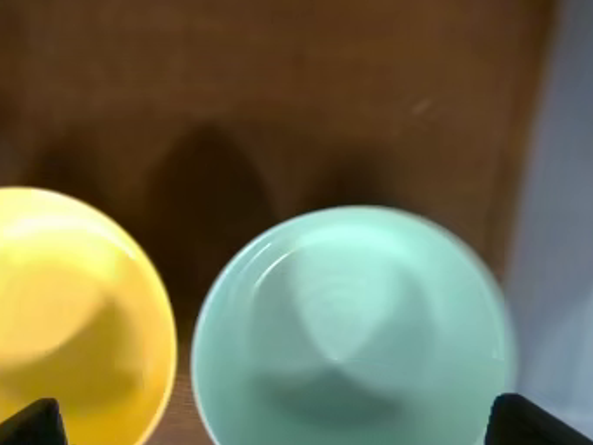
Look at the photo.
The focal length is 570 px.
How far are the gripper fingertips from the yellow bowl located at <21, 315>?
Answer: 0.20 m.
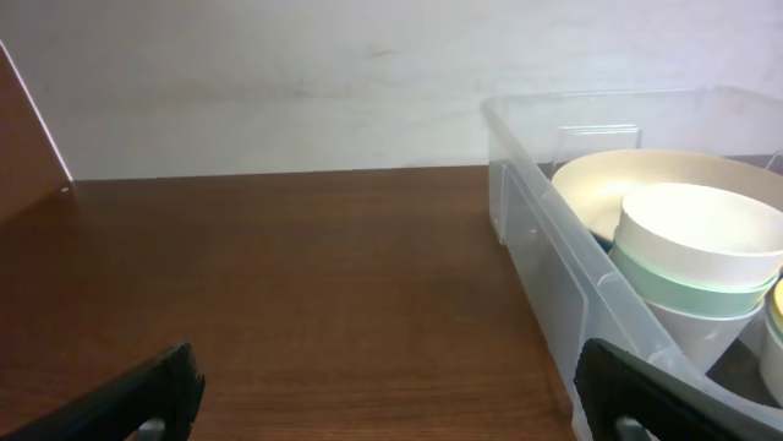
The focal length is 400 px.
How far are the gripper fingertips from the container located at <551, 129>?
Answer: 0.42 m.
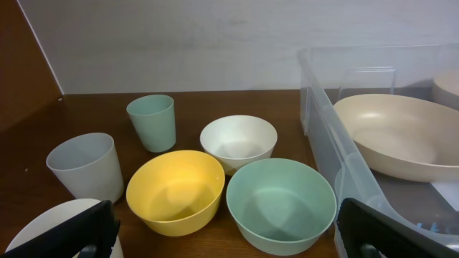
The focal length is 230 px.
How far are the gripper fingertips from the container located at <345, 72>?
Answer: 0.42 m.
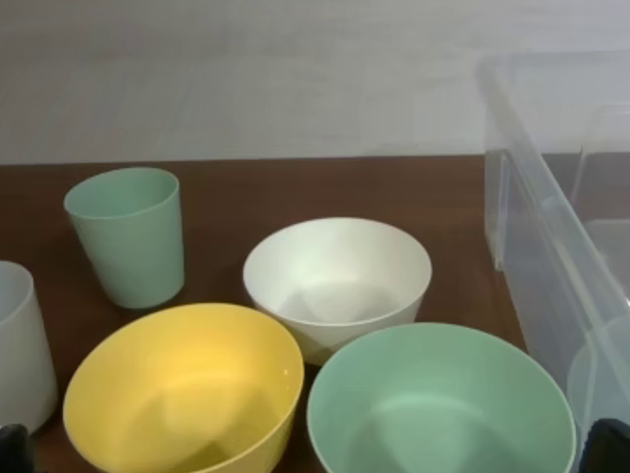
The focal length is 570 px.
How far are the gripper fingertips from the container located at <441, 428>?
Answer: 0.23 m.
